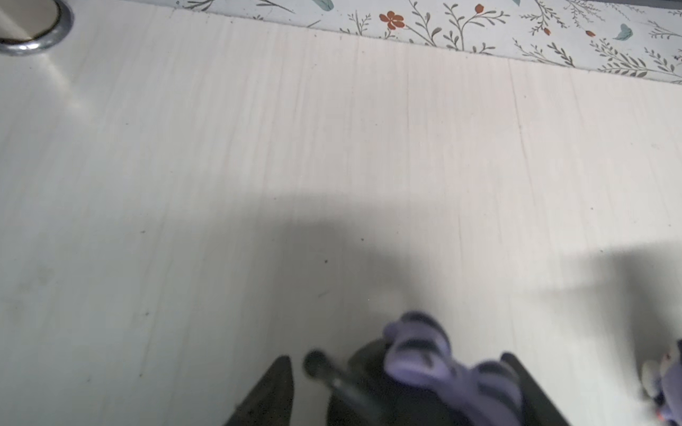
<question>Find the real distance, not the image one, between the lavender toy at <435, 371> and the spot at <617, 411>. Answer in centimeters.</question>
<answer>10.1</answer>
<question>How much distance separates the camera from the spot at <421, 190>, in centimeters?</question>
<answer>14.3</answer>
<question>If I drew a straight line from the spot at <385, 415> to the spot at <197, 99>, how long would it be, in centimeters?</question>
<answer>13.0</answer>
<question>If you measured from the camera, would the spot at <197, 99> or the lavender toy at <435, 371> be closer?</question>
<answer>lavender toy at <435, 371></answer>
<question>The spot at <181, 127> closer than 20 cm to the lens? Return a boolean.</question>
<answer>True</answer>
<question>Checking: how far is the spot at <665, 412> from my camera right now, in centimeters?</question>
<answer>11.2</answer>
